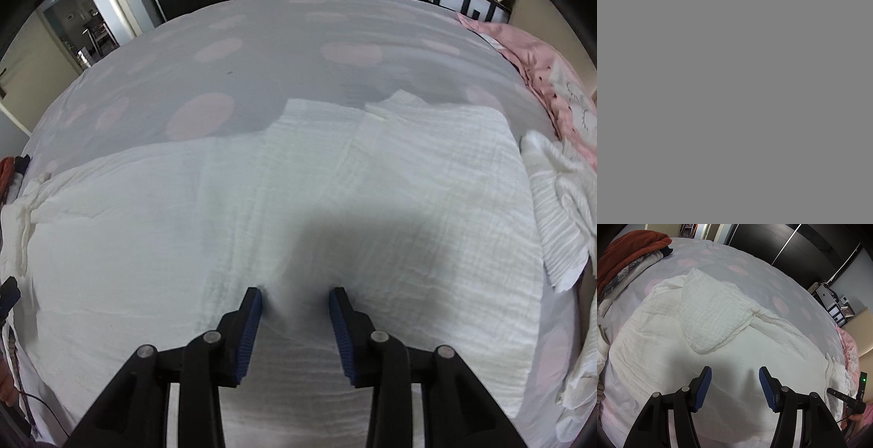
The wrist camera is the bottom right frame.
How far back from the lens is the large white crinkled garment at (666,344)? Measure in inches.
Approximately 5.3 in.

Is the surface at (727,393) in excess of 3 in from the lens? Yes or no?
yes

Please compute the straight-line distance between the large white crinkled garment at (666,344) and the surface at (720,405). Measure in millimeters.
~116 mm

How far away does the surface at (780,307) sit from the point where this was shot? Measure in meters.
Somewhere near 0.295 m.

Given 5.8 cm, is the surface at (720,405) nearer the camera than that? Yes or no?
no

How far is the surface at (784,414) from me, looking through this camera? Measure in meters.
Estimated at 0.048 m.

